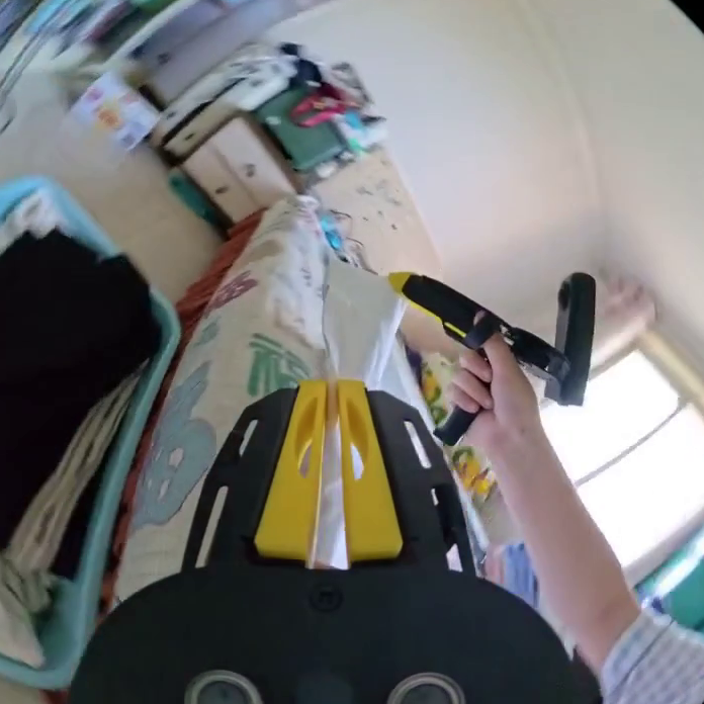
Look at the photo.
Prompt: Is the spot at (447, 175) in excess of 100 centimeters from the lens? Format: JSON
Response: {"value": true}

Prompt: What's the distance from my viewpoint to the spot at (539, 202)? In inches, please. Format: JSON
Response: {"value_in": 89.4}

